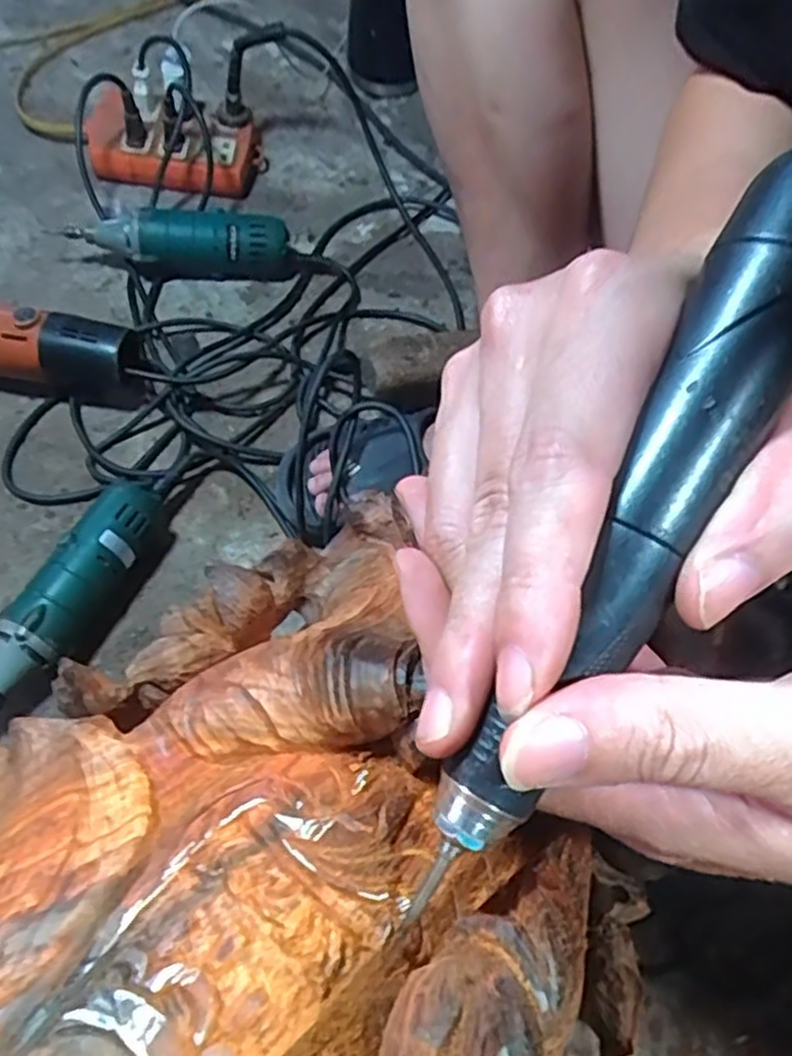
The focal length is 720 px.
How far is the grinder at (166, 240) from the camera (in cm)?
71.7
